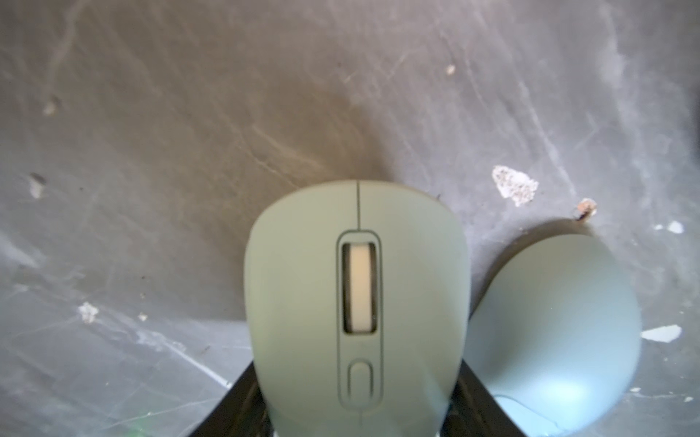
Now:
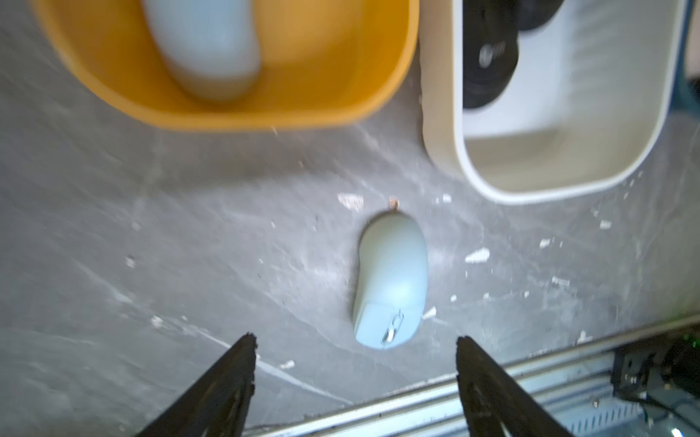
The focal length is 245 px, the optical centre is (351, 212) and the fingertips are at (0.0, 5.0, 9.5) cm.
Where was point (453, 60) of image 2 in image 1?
out of view
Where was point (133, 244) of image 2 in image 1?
[43, 149]
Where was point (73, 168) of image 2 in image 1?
out of view
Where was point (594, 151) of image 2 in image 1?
out of view
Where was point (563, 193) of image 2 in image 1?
out of view
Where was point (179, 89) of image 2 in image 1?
out of view
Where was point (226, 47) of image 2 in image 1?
out of view
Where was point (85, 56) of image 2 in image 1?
out of view
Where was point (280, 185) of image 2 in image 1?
[390, 109]
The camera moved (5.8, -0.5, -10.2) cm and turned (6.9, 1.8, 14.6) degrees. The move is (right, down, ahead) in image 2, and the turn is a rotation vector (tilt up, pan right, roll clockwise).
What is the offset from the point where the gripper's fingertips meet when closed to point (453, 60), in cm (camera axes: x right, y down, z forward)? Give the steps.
In image 1: out of view, so can't triangulate
Depth by eye ≈ 13.1 cm
Right of the camera ≈ 5.4 cm
Down from the camera ≈ -7.6 cm
Offset = (right, down, depth) - fingertips = (5.4, -7.6, 13.1) - (0.0, 5.0, 9.5) = (5.4, -12.6, 3.6) cm
Between the fingers? no
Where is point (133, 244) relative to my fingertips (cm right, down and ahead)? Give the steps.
In image 1: (43, 149)
Lens distortion: small
Corrected for the turn = (43, 149) rotated by (-6.9, -1.8, -14.6) degrees = (21, 260)
Disparity in x = 21 - 133 = -112 px
Pixels from centre = 21 - 351 = -330 px
Depth = (focal length * move right - pixels from centre * move ahead) / disparity = (245 * 5.8 - (-330) * (-10.2)) / (-112) = (1421 - 3366) / (-112) = -1945 / (-112) = 17.4 cm
Right of the camera = (x - centre x) * depth / focal length = (133 - 351) * 17.4 / 245 = -15.5 cm
Down from the camera = (y - centre y) * depth / focal length = (244 - 212) * 17.4 / 245 = 2.3 cm
Offset = (right, down, depth) - fingertips = (-15.5, 2.3, 17.4) - (0.0, 5.0, 9.5) = (-15.5, -2.7, 7.9) cm
Between the fingers? no
